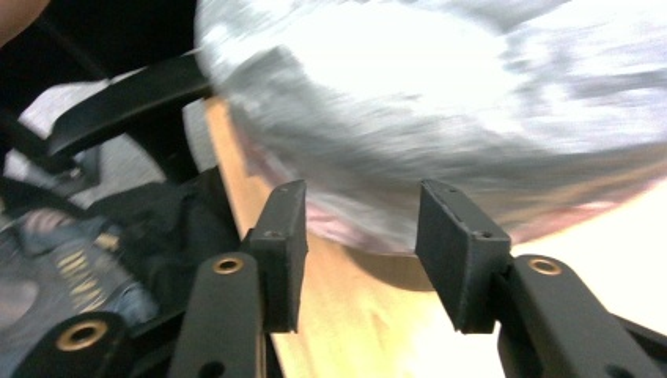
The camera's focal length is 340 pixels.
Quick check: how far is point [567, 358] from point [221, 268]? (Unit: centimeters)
6.1 centimeters.

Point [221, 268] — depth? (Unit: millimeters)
70 millimeters.

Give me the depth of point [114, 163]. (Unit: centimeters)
134.6 centimeters.

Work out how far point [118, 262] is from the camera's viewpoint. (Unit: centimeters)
35.3 centimeters.

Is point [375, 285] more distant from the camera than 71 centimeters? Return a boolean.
False

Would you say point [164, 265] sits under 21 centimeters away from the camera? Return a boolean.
False

